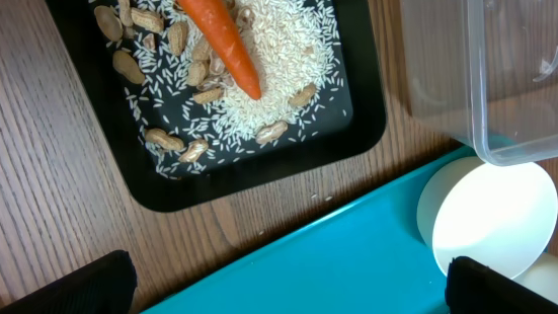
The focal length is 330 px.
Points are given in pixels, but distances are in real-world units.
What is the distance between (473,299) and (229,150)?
0.679ft

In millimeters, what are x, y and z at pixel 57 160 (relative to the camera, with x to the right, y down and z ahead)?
(-165, 3, 249)

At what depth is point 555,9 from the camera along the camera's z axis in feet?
0.90

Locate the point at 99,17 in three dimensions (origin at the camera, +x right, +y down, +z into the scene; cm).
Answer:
(-11.9, -9.2, 22.0)

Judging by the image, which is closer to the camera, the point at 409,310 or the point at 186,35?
the point at 186,35

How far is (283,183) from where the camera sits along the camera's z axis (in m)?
0.28

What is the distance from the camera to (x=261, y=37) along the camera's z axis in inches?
9.22

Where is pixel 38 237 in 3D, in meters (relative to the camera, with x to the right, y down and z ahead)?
(-0.187, 0.063, 0.263)

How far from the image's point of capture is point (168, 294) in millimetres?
294

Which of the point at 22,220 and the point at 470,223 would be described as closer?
the point at 22,220

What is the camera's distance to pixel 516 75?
0.939 ft

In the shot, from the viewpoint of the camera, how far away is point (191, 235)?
28.2 centimetres

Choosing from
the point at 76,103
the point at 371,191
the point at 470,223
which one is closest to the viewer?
the point at 76,103

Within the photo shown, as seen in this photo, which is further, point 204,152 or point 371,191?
point 371,191

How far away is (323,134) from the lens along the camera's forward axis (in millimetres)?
271

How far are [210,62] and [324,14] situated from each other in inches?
3.66

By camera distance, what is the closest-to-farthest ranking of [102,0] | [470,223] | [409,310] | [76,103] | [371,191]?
[102,0] < [76,103] < [371,191] < [470,223] < [409,310]

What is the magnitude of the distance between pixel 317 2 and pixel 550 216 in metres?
0.27

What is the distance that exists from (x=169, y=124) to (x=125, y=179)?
0.06 metres

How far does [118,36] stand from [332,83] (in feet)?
0.52

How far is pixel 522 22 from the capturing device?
27.4 centimetres

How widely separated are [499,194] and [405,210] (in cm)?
9.2

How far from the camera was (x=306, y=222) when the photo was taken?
0.969 feet
